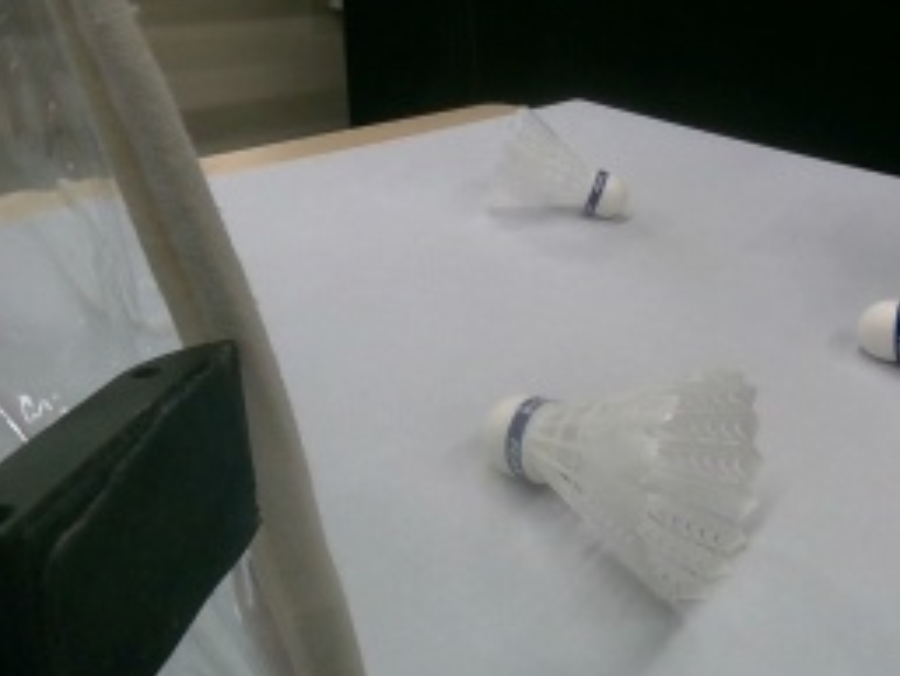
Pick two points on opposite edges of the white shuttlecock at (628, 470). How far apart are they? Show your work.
Physical size: about 4.7 cm
Edges: (619, 398), (642, 579)
Size in pixels = sqrt((642 - 619)^2 + (579 - 398)^2) = 182 px
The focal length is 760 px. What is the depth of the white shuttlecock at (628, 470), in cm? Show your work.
Depth = focal length * physical size / size in pixels = 760 * 4.7 / 182 = 19.6 cm
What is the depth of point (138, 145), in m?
0.076
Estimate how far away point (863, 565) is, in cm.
22.1
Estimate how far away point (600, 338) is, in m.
0.326
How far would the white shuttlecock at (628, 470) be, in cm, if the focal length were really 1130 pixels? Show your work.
Depth = focal length * physical size / size in pixels = 1130 * 4.7 / 182 = 29.2 cm
